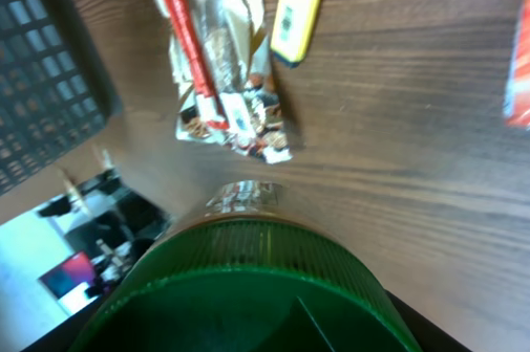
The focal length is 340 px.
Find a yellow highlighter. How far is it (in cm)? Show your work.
Position in the image: (299, 31)
Edges: (274, 23), (311, 32)
Size in the image = √((311 − 274)² + (32 − 23)²) = 38 px
Actual size ≈ 2.5 cm
Depth = focal length × actual size / size in the image = 340 × 2.5 / 38 = 22.4 cm
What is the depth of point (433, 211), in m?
0.229
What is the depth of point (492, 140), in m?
0.177
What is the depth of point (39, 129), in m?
0.517
